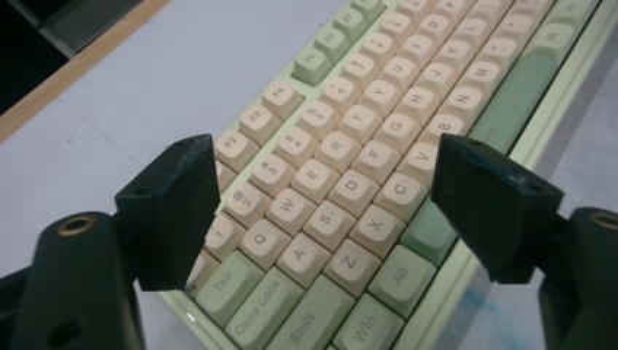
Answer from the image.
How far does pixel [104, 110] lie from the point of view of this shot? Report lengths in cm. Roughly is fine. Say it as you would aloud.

twenty-eight centimetres

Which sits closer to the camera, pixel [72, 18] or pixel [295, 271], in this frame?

pixel [295, 271]

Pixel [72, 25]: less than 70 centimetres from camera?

no

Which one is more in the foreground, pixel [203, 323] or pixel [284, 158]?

pixel [203, 323]

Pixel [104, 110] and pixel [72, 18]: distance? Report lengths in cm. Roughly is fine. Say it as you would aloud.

one hundred thirty-nine centimetres

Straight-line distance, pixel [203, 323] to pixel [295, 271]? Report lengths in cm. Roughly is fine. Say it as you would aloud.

four centimetres

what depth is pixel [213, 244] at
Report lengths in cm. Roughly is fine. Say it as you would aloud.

fourteen centimetres

